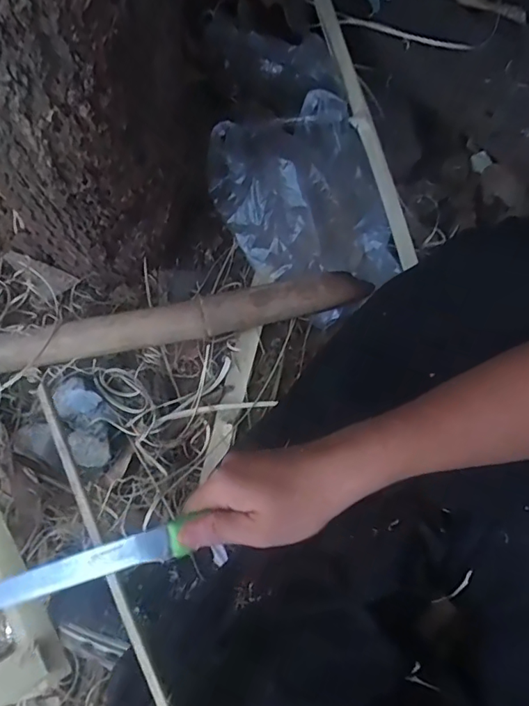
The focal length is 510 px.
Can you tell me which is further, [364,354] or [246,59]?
[246,59]

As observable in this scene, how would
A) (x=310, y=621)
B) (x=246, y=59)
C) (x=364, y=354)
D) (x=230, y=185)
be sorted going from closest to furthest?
(x=310, y=621) < (x=364, y=354) < (x=230, y=185) < (x=246, y=59)

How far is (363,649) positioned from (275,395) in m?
0.285

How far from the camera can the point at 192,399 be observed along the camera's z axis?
1.876ft

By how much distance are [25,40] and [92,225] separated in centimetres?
21.5

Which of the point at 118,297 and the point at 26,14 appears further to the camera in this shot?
the point at 118,297

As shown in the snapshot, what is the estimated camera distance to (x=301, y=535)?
1.094 feet

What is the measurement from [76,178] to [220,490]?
0.279 m

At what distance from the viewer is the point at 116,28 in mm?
315

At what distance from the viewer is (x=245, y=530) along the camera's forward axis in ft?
1.083

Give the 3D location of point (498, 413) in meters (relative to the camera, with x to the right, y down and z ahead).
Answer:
(0.152, 0.039, 0.332)

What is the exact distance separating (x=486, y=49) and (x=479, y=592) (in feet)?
1.978

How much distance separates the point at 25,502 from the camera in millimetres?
531

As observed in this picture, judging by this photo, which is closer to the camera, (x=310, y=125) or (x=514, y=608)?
(x=514, y=608)

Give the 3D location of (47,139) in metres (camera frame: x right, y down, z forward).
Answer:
(-0.158, -0.155, 0.372)

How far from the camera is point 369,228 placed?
62.6 centimetres

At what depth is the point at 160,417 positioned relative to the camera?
1.848 ft

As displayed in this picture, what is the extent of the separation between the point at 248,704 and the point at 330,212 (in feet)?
1.604

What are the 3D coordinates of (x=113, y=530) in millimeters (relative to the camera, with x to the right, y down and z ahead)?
(-149, 175, 506)

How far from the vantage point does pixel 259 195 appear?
1.878 ft

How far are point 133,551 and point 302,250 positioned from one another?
0.386 metres

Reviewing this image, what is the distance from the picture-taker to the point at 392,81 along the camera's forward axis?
65.1cm

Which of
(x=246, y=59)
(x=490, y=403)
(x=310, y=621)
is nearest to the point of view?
(x=490, y=403)
